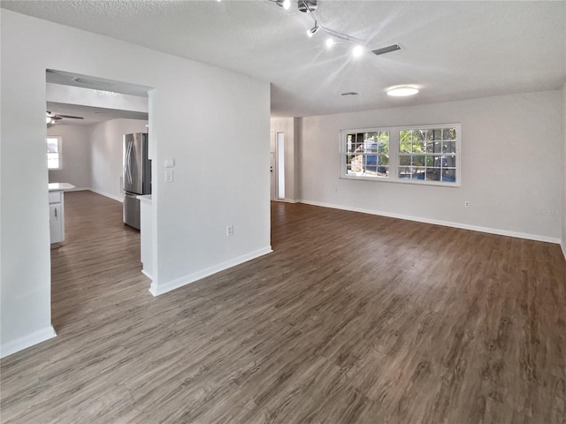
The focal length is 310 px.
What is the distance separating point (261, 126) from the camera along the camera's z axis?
4117mm

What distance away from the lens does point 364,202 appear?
7344 mm

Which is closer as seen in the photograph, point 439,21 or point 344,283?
point 439,21

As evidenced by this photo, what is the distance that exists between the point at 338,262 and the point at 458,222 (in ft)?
10.7

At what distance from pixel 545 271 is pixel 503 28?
2.88 m

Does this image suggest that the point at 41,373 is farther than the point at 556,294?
No

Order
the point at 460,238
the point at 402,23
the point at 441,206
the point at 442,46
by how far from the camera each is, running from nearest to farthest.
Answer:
the point at 402,23 → the point at 442,46 → the point at 460,238 → the point at 441,206

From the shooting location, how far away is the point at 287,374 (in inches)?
78.4

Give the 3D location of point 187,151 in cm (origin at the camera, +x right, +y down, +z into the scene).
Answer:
(-101, -64, 328)

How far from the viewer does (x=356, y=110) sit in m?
7.04

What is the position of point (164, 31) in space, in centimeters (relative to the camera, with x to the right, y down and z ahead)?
(-95, -145, 248)

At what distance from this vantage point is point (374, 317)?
269 cm

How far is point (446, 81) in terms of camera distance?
4.21 metres

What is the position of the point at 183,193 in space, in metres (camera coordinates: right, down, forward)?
(-1.06, -0.20, 3.30)

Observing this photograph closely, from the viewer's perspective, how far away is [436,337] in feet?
7.82

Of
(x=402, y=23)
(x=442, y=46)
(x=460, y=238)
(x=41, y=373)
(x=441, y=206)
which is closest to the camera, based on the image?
(x=41, y=373)

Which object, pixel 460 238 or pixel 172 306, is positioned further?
pixel 460 238

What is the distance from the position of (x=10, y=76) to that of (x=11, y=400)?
206 cm

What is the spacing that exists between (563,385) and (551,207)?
418cm

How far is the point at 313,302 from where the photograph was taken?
2.96 metres

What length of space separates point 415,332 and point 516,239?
3.88m

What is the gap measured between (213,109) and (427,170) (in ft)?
15.3

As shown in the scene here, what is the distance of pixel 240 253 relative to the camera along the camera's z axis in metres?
4.03
